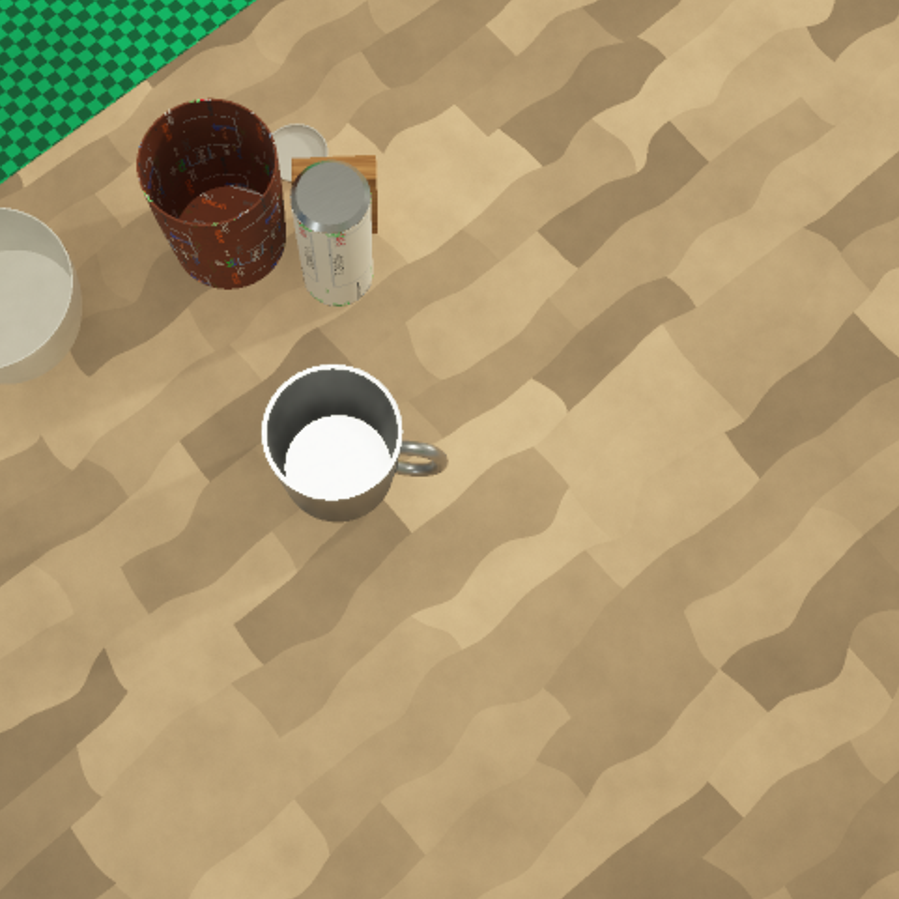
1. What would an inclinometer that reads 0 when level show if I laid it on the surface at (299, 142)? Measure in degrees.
2°
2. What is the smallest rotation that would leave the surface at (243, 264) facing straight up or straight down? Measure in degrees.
87°
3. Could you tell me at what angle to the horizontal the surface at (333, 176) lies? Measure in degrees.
0°
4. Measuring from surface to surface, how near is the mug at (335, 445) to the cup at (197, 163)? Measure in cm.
11 cm
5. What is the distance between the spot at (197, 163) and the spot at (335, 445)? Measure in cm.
24 cm
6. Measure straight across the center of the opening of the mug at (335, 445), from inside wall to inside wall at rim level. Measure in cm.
9 cm
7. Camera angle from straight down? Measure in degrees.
15°
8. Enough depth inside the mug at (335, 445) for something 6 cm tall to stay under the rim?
yes
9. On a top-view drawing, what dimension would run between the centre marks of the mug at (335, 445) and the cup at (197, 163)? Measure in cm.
20 cm
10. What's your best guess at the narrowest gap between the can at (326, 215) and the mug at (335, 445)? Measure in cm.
8 cm
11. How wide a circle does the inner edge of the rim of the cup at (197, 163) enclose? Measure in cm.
9 cm
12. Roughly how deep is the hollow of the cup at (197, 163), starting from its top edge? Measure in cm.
11 cm
